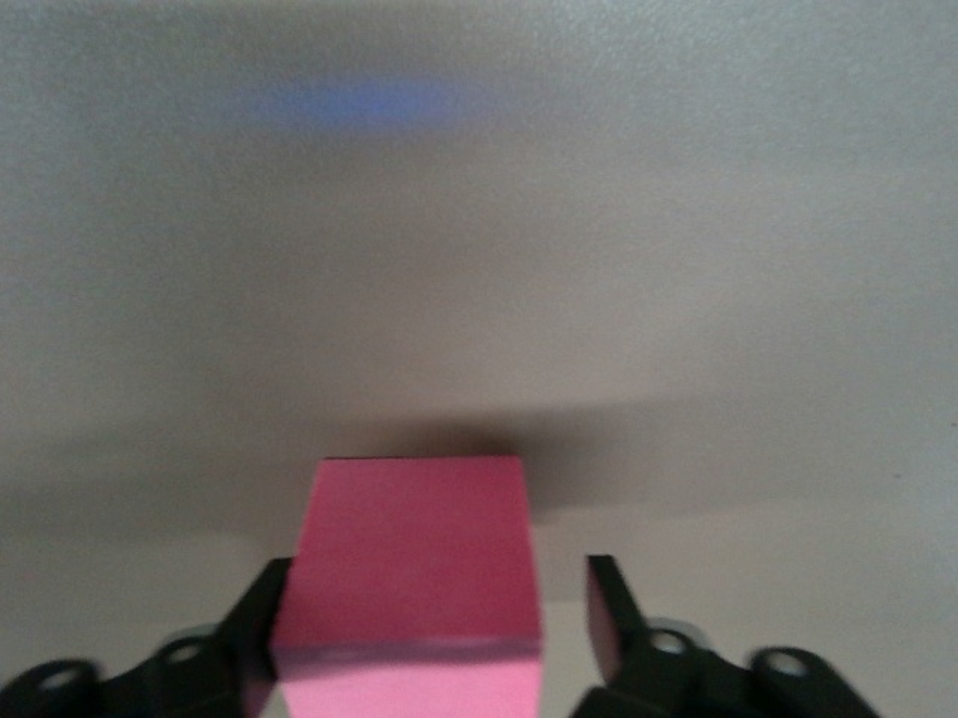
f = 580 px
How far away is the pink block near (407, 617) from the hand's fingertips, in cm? 4.1
